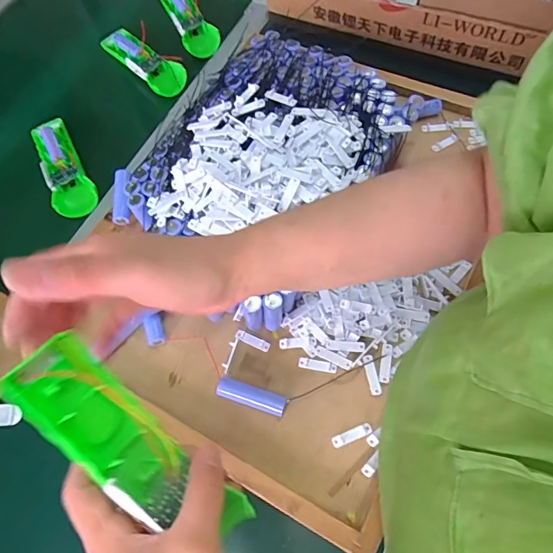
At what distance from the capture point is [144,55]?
0.606 metres

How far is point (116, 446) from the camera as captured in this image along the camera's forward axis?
0.765 feet

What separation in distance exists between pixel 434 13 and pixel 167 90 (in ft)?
1.154

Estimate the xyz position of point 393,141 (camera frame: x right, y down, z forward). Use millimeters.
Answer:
(121, -140, 433)

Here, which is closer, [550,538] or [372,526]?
[550,538]

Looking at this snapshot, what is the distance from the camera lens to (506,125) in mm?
238

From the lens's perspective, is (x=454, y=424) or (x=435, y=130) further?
(x=435, y=130)

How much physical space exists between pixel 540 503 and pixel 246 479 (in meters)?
0.231

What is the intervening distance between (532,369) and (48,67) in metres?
1.130

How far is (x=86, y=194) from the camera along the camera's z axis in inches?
21.10

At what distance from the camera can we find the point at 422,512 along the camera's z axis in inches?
9.99

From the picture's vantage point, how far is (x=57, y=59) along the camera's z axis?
0.958m

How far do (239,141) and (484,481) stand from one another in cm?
36.3

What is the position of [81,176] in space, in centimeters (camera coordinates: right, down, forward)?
(-24.7, -12.7, 52.8)

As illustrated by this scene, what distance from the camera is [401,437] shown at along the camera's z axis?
0.295 meters

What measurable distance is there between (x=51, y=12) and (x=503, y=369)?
108.7 centimetres

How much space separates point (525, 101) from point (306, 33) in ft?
1.510

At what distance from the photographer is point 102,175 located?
3.680 feet

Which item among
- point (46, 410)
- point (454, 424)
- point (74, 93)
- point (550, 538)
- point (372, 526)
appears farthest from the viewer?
point (74, 93)

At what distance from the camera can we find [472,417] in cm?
24.7

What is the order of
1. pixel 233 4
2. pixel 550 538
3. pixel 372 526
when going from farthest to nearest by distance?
pixel 233 4
pixel 372 526
pixel 550 538

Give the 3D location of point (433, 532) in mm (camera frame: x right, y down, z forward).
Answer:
(91, 149, 242)

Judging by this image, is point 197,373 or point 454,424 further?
point 197,373
